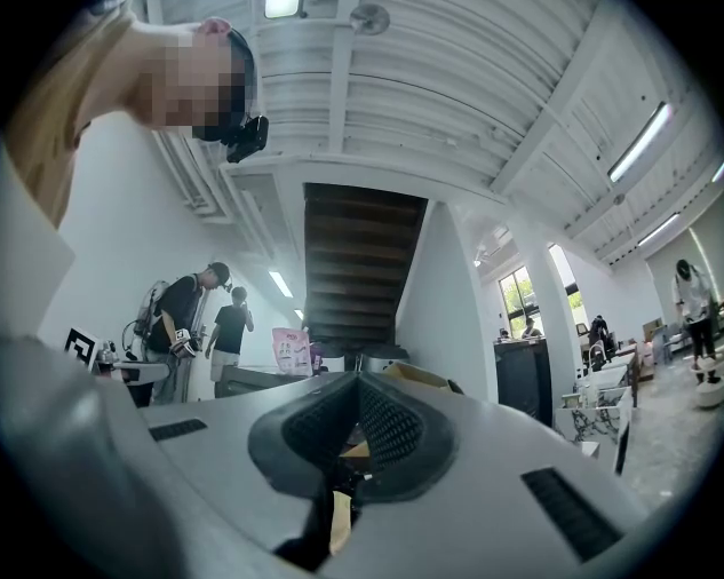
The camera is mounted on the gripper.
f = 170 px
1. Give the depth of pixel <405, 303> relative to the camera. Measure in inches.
Pixel <405, 303> sits 95.7 in from the camera.
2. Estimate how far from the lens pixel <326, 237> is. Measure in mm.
The distance from the camera to pixel <326, 237> is 1981 mm.
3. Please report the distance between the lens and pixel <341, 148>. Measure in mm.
Pixel <341, 148> appears at a camera distance of 1193 mm.
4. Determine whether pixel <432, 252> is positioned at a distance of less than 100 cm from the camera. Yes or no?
no
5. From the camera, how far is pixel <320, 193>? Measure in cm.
Pixel <320, 193> has a depth from the camera of 164.4 cm.
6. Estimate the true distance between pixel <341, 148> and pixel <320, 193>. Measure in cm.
In the real scene, pixel <341, 148> and pixel <320, 193> are separated by 54.8 cm, point to point.
